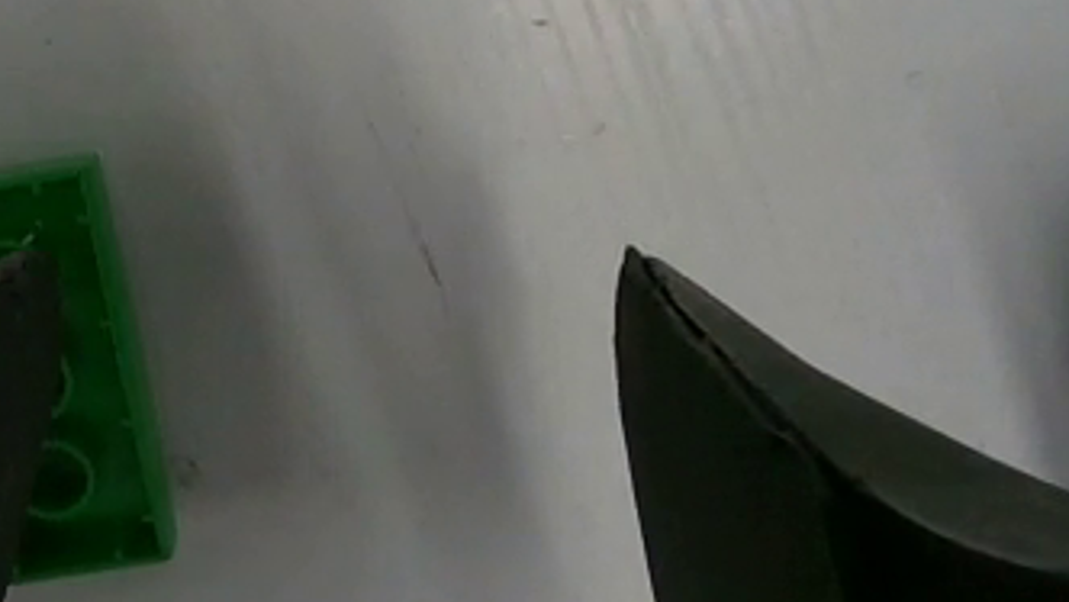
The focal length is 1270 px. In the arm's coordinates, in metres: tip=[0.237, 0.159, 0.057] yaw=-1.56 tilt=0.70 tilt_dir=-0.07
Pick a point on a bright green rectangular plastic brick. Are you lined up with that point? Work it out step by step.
Bright green rectangular plastic brick: pixel (104, 490)
Where the gripper would land if lowered straight down: (327, 189)
Error right in the picture ≈ -0.034 m
Error up in the picture ≈ -0.046 m
Picture right, in the arm's axes = (cos(yaw), sin(yaw)) = (cos(-1.56), sin(-1.56)) = (0.011, -1.000)
Picture up, in the arm's axes = (-sin(yaw), cos(yaw)) = (1.000, 0.011)
Move = error right * picture right + error up * picture up = -0.034 * (0.011, -1.000) + (-0.046) * (1.000, 0.011) = (-0.046, 0.033) m
Goal = tip + move = (0.237, 0.159) + (-0.046, 0.033) = (0.191, 0.192) m
Distance to move = sqrt((-0.046)^2 + 0.033^2) = 0.057 m
Lined up (within 0.02 m)? 0.057 >= 0.02, so no
